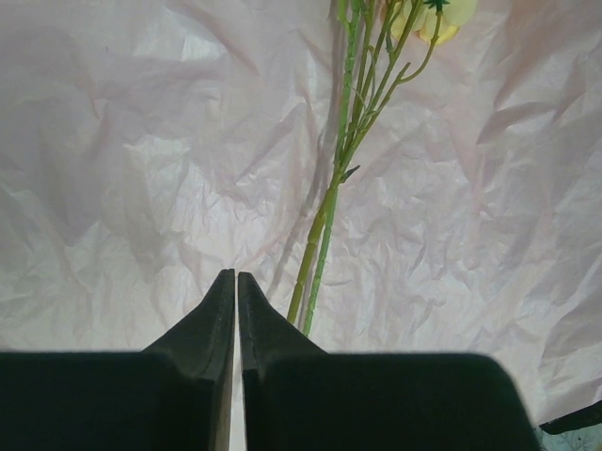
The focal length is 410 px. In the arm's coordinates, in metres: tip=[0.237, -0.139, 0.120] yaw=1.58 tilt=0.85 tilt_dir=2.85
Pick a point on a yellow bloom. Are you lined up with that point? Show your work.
Yellow bloom: at (460, 18)
Spot straight below the gripper: (187, 249)
Offset right in the image ≈ 0.184 m
Offset up in the image ≈ 0.153 m
Image right, in the arm's axes = (cos(yaw), sin(yaw)) = (cos(1.58), sin(1.58)) = (-0.009, 1.000)
Image up, in the arm's axes = (-sin(yaw), cos(yaw)) = (-1.000, -0.009)
Move = offset right × image right + offset up × image up = 0.184 × (-0.009, 1.000) + 0.153 × (-1.000, -0.009) = (-0.155, 0.183) m
Goal = tip + move = (0.237, -0.139) + (-0.155, 0.183) = (0.082, 0.044) m
Length of the move = √((-0.155)² + 0.183²) = 0.240 m
Lined up (within 0.02 m)? 0.240 ≥ 0.02, so no
